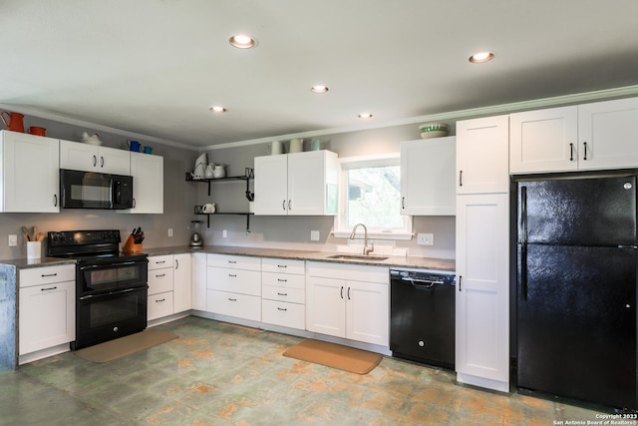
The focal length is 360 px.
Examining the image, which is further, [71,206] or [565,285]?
[71,206]

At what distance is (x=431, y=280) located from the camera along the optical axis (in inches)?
122

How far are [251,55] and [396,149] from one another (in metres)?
2.04

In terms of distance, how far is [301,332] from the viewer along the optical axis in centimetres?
392

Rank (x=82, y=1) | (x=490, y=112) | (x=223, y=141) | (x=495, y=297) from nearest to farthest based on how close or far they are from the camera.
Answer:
(x=82, y=1) → (x=495, y=297) → (x=490, y=112) → (x=223, y=141)

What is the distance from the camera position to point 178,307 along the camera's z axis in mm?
4461

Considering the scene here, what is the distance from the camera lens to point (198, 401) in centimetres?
257

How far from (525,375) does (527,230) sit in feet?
3.52

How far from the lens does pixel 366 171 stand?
4227 mm

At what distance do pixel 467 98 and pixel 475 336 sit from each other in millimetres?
2014

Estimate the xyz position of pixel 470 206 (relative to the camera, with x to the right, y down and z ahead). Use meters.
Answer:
(1.20, -0.06, 2.87)

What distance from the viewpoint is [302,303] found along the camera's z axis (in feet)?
12.5

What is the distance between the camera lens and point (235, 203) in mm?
5109

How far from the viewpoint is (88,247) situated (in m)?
4.06

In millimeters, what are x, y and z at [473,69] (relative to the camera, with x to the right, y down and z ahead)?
(1097, -1022, 2570)

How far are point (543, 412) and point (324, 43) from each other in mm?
2833

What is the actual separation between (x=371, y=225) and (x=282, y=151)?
1.44 metres

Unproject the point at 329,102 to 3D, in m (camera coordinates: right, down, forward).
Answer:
(0.10, -1.02, 3.33)

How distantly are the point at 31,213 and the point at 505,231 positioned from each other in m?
4.40

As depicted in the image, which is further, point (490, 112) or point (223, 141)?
point (223, 141)

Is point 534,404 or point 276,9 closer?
point 276,9

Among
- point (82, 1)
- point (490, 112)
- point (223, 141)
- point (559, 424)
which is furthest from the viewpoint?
point (223, 141)

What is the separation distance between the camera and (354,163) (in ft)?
13.8
